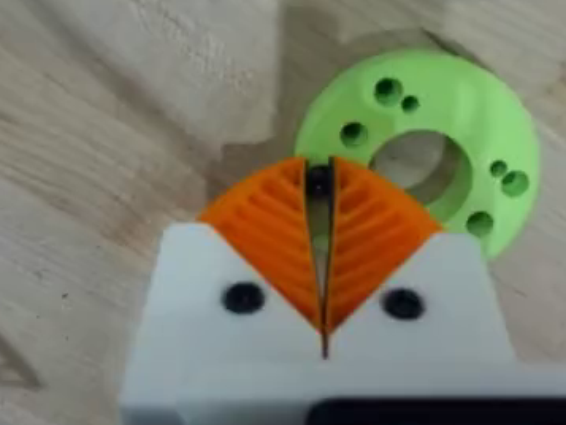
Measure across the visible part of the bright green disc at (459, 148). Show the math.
Physical size ≈ 8.3 cm
Opposite edges: (331, 79), (536, 191)
Size in pixels = sqrt((536 - 331)^2 + (191 - 79)^2) = 234 px
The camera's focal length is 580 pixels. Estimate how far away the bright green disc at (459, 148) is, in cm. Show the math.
Distance from the camera = focal length * physical size / size in pixels = 580 * 8.3 / 234 = 20.6 cm
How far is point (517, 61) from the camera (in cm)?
21.4
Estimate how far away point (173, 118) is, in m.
0.215
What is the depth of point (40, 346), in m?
0.242
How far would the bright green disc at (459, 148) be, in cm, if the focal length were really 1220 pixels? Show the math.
Distance from the camera = focal length * physical size / size in pixels = 1220 * 8.3 / 234 = 43.3 cm
